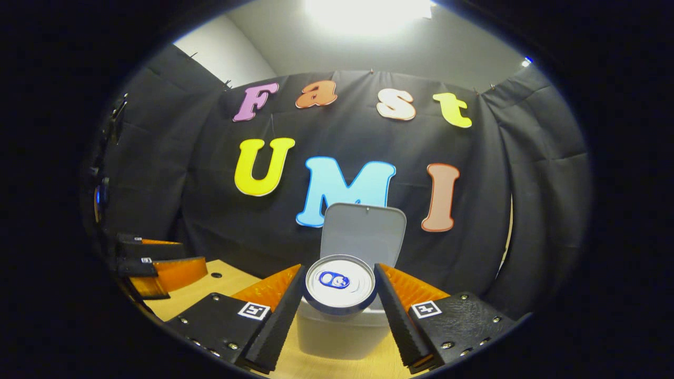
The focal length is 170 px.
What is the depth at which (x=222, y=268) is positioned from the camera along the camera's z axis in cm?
59.0

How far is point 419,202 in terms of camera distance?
57.1 cm

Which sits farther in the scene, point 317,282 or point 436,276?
point 436,276

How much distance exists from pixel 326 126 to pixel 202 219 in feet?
2.729

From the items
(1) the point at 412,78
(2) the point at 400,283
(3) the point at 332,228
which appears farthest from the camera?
(1) the point at 412,78

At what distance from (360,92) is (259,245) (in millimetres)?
940

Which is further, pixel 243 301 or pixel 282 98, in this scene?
pixel 282 98

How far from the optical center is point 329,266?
0.135 m

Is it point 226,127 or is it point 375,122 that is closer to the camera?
point 375,122

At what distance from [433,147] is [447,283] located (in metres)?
0.682

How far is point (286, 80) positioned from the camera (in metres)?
0.766

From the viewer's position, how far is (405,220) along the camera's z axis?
13.36 inches

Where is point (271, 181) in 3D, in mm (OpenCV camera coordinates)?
(-277, -63, 643)

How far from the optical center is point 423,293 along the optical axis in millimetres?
85

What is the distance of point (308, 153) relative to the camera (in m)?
0.650

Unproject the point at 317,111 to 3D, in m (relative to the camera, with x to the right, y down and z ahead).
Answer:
(-0.099, -0.445, 0.689)

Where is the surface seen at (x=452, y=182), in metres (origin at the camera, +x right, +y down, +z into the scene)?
(0.461, -0.055, 0.561)

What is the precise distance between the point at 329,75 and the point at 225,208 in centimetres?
99.7

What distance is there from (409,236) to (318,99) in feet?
2.694

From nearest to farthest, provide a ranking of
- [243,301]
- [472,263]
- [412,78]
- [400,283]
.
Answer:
1. [243,301]
2. [400,283]
3. [472,263]
4. [412,78]

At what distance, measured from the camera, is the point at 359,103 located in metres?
0.667

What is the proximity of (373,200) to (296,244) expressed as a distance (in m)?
0.345

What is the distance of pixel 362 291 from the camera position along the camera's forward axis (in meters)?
0.114
